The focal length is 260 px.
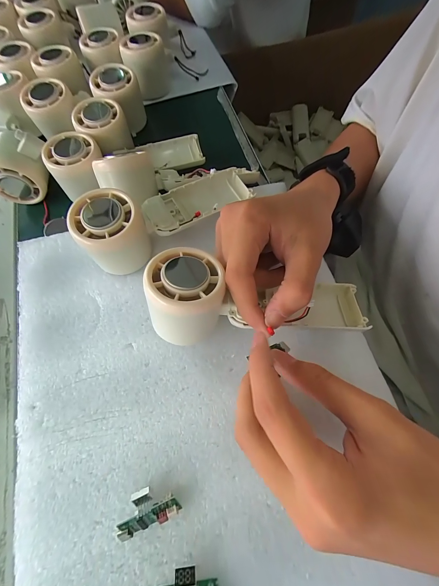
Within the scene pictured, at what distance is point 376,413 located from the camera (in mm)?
129

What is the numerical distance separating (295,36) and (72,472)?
34.21 inches

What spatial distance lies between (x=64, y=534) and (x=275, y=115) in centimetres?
87.4

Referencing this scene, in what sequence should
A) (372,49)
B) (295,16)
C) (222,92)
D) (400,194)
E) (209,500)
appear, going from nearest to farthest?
(209,500)
(400,194)
(222,92)
(295,16)
(372,49)

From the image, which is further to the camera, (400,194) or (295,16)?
(295,16)

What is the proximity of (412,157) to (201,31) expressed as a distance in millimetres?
449

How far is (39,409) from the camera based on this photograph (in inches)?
7.50

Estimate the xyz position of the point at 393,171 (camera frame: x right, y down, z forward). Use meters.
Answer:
(0.162, -0.113, 0.244)

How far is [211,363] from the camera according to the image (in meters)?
0.201

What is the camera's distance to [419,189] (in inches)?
8.54

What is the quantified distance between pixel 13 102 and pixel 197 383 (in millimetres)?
384

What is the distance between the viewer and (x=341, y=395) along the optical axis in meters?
0.138

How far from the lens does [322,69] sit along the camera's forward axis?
0.654 meters

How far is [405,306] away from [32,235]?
41.8 cm

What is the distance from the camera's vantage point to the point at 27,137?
0.263 metres

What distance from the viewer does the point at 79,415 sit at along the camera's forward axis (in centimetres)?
18.8

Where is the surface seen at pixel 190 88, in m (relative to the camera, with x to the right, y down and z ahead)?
(-0.042, -0.298, 0.381)

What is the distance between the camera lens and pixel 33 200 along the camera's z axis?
0.985 feet

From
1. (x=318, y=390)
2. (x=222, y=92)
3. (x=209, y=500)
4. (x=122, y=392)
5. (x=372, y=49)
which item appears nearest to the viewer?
(x=318, y=390)

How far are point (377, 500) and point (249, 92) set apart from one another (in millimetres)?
783

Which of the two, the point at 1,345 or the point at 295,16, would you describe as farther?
the point at 295,16

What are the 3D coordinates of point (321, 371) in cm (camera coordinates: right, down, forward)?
(5.9, 4.6, 15.0)
